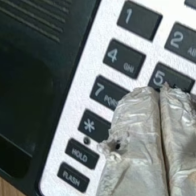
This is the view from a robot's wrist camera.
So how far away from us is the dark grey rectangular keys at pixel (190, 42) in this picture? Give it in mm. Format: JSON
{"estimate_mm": 119}
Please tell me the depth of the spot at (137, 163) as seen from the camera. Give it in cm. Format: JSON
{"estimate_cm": 8.6}
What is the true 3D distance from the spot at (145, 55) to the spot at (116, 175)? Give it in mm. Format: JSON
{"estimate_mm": 56}
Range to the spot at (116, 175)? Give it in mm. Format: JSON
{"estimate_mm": 84}
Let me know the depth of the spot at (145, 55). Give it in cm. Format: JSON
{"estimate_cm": 12.8}
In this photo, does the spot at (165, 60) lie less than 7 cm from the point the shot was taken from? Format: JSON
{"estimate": false}
